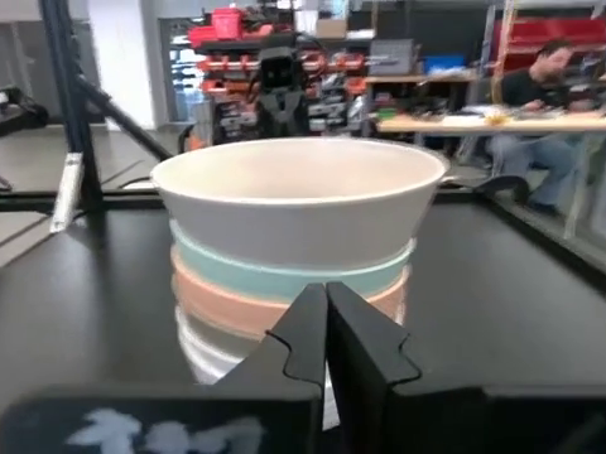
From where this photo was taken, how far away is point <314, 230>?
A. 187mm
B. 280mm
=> A.
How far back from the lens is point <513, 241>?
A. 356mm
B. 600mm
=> B.
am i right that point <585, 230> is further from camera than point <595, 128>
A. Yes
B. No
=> A.
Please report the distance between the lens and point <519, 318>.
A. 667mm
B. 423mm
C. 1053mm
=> B.
